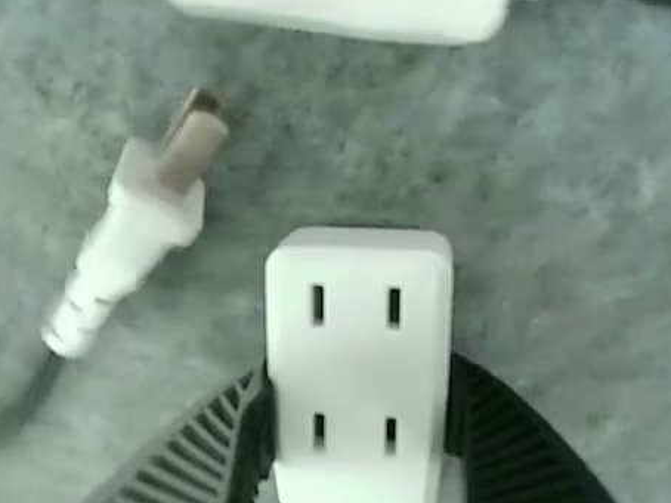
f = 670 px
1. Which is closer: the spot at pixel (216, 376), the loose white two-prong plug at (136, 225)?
The loose white two-prong plug at (136, 225)
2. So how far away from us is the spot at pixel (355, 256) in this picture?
4.0 in
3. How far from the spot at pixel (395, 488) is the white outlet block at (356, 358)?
0.9 in
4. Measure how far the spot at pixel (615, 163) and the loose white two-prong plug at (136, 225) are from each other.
3.1 in
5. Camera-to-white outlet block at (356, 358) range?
4.1 in
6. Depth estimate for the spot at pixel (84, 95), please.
4.6 in
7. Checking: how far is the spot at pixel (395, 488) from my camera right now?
4.3 in
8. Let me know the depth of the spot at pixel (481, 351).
4.9 in
